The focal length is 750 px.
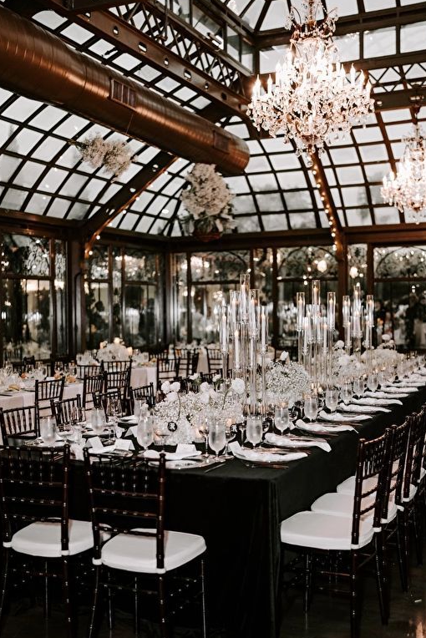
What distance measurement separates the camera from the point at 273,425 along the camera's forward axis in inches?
228

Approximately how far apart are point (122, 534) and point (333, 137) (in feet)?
15.5

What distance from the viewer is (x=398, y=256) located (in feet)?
52.1

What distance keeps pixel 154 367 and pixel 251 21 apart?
6080 millimetres

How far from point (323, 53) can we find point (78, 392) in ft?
17.0

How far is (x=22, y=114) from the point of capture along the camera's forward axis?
11.4 m

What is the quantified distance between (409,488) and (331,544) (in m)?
1.24

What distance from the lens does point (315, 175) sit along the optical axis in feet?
47.9

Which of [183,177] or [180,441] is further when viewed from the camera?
[183,177]

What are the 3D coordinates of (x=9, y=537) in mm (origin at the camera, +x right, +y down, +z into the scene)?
(-1140, 1224, 4171)

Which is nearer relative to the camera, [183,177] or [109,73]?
[109,73]

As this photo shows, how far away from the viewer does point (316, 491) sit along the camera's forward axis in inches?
188

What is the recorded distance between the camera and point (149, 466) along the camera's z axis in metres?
4.15

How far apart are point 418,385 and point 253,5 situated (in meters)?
7.24

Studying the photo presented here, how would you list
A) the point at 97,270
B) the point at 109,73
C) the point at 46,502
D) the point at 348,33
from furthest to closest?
the point at 97,270
the point at 348,33
the point at 109,73
the point at 46,502

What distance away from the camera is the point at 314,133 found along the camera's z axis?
7.28m

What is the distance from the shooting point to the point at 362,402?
710cm

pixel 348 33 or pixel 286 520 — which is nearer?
pixel 286 520

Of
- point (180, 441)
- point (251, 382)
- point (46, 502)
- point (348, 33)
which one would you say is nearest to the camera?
point (46, 502)

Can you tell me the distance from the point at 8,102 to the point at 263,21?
4.71 m

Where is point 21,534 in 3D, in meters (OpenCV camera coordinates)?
(-1.07, 1.21, 4.17)

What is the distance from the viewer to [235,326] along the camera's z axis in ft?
18.8

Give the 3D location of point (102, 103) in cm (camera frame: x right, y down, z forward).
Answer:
(-119, -231, 814)
